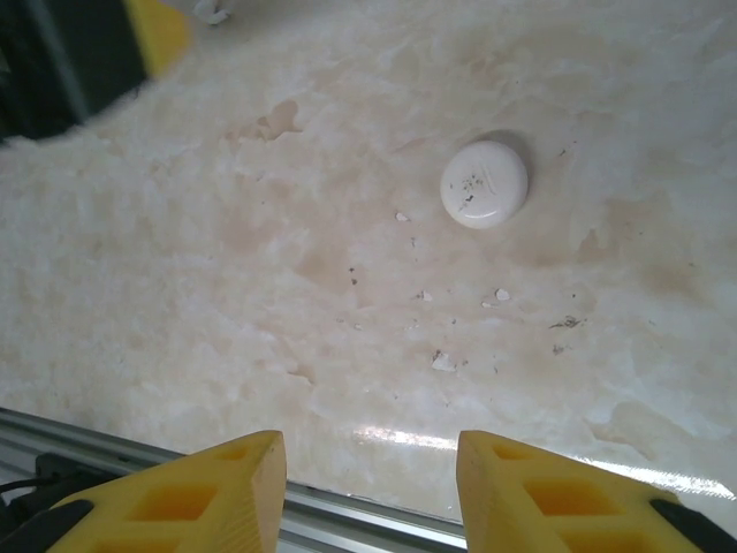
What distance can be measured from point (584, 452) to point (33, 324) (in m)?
0.587

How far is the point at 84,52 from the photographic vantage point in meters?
0.177

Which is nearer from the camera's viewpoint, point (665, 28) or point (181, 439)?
point (665, 28)

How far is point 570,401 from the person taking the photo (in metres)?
0.252

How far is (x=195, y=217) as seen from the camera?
1.285ft

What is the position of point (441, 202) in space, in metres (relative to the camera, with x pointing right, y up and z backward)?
(0.046, 0.050, -0.285)

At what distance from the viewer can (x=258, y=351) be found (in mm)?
361

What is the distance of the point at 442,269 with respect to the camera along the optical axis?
0.938 ft

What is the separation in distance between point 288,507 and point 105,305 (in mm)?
277

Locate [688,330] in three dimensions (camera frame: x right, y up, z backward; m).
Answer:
(0.160, -0.024, -0.225)

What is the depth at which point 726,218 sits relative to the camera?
0.217 meters

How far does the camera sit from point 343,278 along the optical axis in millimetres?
321

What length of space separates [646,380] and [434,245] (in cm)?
13.8

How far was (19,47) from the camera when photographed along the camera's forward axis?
0.171 meters

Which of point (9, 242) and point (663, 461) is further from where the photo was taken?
point (9, 242)

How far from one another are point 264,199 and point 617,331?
25.9 cm

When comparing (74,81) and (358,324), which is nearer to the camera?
(74,81)

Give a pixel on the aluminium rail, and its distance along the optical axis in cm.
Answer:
(346, 519), 33.0 cm
